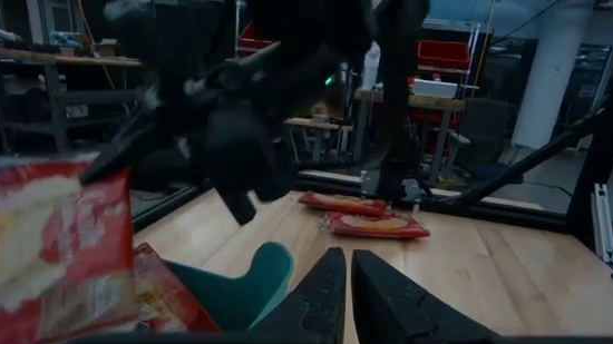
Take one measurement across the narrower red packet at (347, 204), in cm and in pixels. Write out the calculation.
Physical size ≈ 15.9 cm
Opposite edges: (300, 199), (385, 209)
Size in pixels = √((385 − 300)² + (209 − 199)²) = 86 px
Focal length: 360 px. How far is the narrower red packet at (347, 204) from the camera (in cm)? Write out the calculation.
Depth = focal length × physical size ÷ size in pixels = 360 × 15.9 ÷ 86 = 66.6 cm
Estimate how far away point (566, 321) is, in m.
0.428
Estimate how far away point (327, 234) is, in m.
0.590
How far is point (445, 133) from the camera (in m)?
2.686
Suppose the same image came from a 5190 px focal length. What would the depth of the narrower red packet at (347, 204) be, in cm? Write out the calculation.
Depth = focal length × physical size ÷ size in pixels = 5190 × 15.9 ÷ 86 = 959.5 cm
